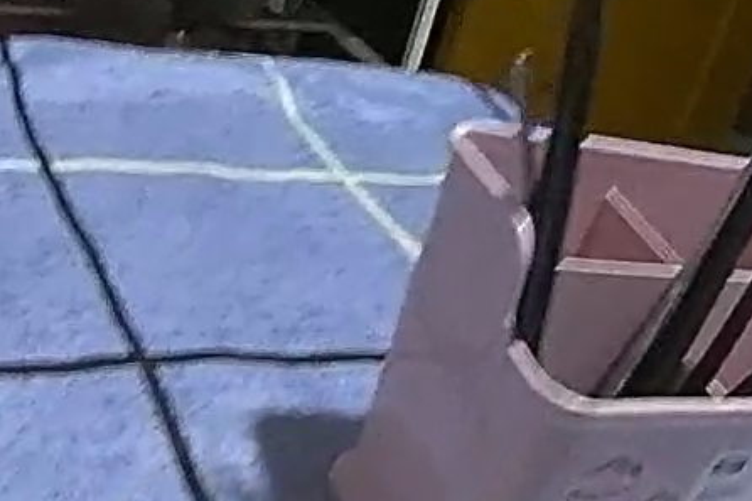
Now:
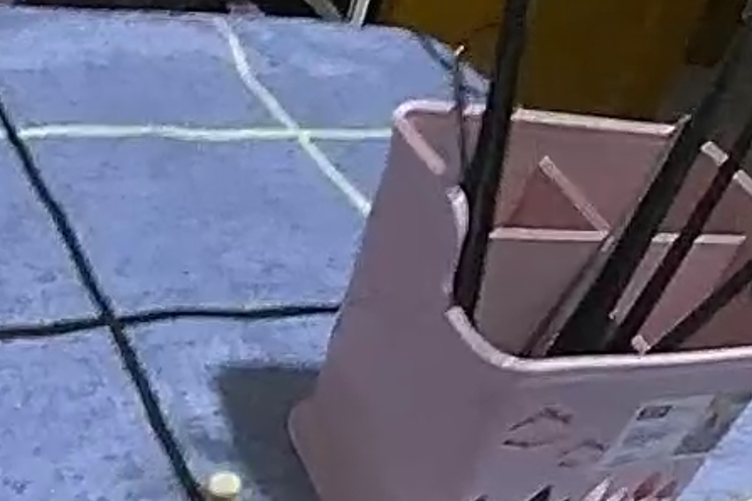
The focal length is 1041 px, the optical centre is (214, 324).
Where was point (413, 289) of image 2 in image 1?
[471, 325]
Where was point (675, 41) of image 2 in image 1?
[726, 107]
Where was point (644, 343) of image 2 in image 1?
[721, 387]
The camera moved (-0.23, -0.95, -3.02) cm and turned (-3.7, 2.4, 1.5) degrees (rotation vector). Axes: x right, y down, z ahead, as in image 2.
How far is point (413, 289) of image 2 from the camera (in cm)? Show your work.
Match in image 1: (471, 325)
Lens distortion: small
Without the rotation = (471, 325) rotated by (3.7, -2.4, -1.5) degrees = (425, 252)
Disparity in y = 252 − 289 = -37 px
Pixels from centre = 252 − 324 = -72 px
Depth = (focal length × move down − pixels from centre × move ahead) ÷ disparity = (1041 × (-0.95) − (-72) × (-3.02)) ÷ (-37) = (-988.95 − 217.44) ÷ (-37) = -1206.39 ÷ (-37) = 32.6 cm
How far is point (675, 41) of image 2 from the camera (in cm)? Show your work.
Match in image 1: (726, 107)
Lens distortion: too large to triangulate
Depth by eye ≈ 201.4 cm
